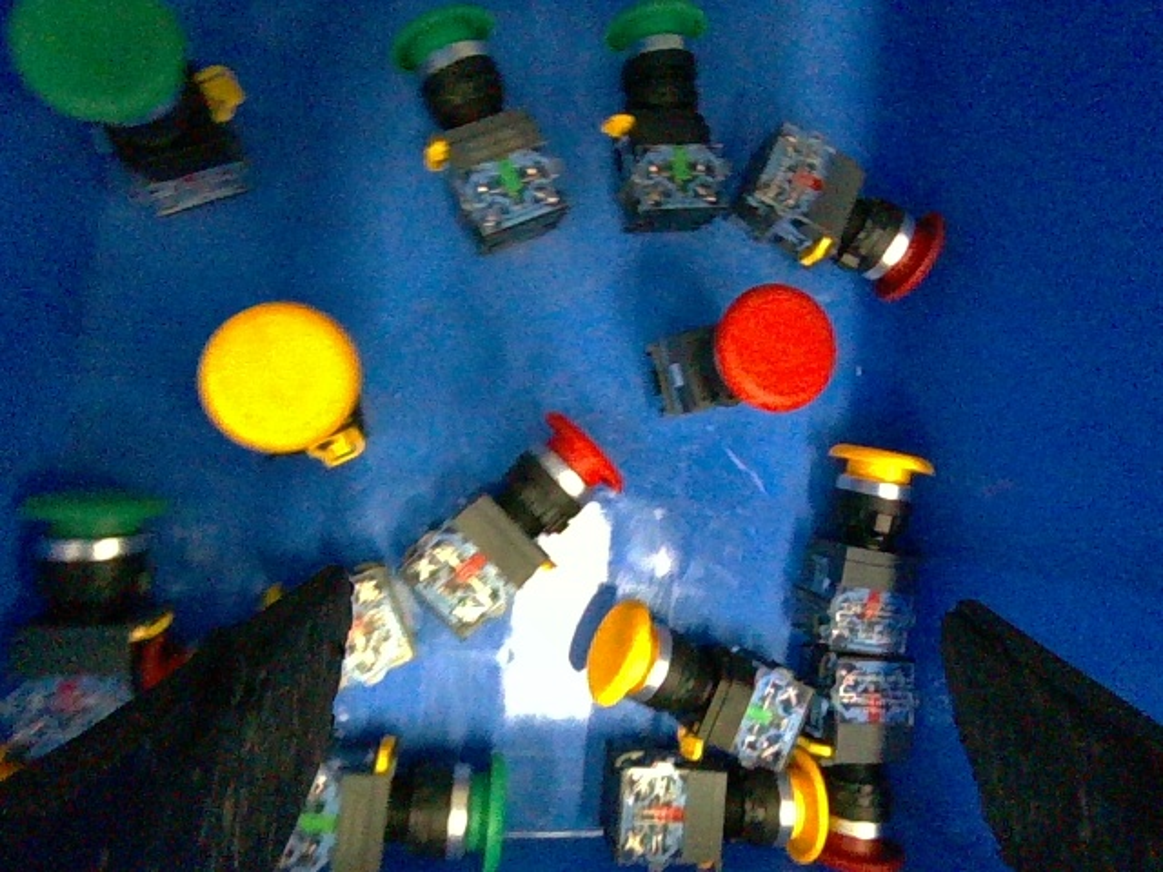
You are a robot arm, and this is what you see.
| width of the red button at [773, 336] in scene (centimetres) | 3.7 |
| the red button at [773, 336] camera distance (centimetres) | 21.7 |
| gripper opening for the yellow button at [280, 364] (centimetres) | 3.9 |
